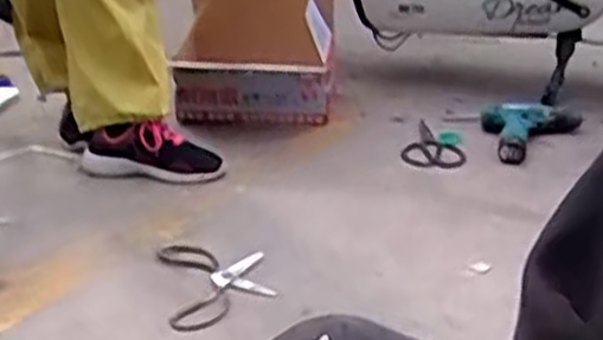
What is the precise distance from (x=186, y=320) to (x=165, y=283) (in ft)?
0.27

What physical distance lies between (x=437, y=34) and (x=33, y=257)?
1.11m

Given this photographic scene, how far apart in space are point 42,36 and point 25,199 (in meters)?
0.38

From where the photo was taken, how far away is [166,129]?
1.58 metres

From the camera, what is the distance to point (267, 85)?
70.09 inches

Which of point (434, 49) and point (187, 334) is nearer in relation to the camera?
point (187, 334)

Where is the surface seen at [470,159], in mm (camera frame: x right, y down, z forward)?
(297, -19, 1652)

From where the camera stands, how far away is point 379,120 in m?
1.79

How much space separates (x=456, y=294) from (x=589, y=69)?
35.59 inches

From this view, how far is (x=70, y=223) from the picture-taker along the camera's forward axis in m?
1.42

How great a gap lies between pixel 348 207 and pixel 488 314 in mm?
334

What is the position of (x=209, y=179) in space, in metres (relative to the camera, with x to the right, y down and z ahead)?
(-0.154, 0.016, 1.551)

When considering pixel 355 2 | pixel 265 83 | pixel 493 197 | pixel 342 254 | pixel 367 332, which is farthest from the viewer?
pixel 355 2

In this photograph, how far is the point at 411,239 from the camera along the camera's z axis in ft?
4.50

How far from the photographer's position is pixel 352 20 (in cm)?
202.2

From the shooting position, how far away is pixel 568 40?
75.18 inches

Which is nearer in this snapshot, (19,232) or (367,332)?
(367,332)

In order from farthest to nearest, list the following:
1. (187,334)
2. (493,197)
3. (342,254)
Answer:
(493,197) → (342,254) → (187,334)

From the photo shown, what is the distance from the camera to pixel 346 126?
70.31 inches

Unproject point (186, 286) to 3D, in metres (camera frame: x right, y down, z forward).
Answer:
(-0.155, 0.156, 1.248)

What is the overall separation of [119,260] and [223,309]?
200mm

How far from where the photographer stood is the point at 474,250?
132.4 centimetres

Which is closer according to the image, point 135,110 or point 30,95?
point 135,110
